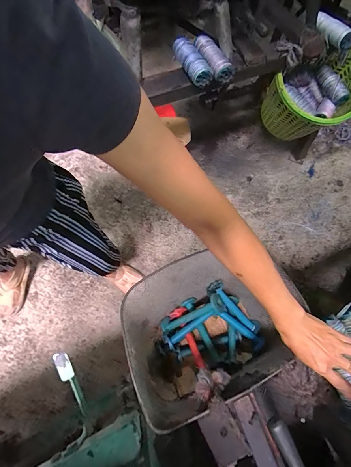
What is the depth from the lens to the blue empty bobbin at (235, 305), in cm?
64.6
